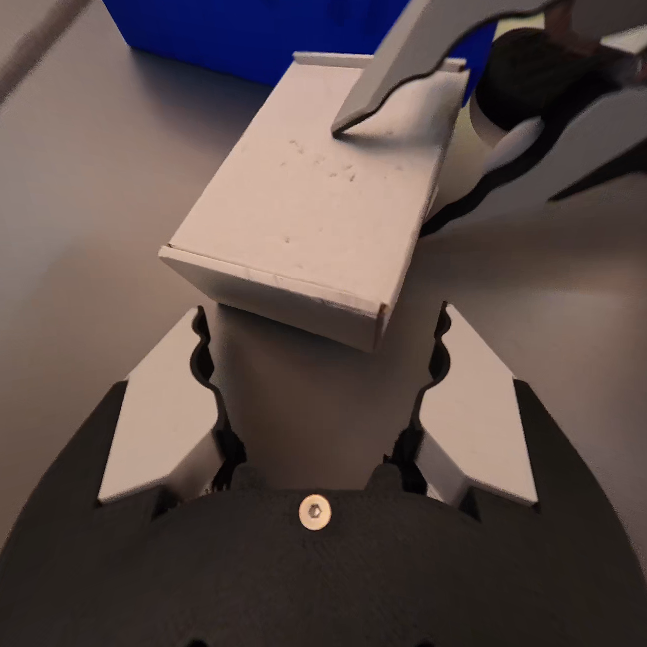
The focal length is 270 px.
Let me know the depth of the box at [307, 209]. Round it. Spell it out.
twelve centimetres
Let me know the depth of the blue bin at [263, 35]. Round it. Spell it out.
twenty centimetres
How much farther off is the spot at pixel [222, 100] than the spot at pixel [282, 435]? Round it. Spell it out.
seven centimetres
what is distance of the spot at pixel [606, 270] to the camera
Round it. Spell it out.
twenty centimetres
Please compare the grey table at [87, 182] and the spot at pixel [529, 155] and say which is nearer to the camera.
the spot at pixel [529, 155]
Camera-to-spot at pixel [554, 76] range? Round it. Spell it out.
twenty-three centimetres
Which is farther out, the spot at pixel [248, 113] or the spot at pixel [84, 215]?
the spot at pixel [248, 113]
